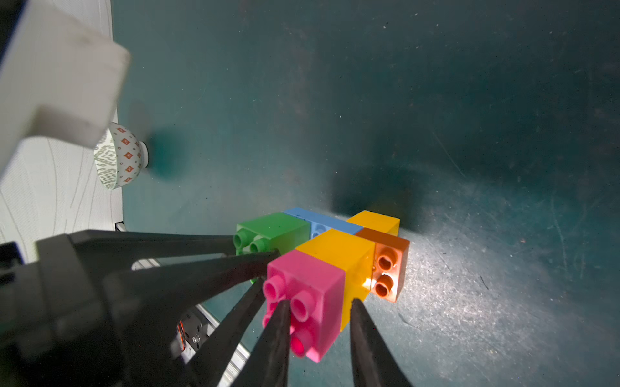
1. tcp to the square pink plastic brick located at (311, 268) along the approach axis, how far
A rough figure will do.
1 centimeter
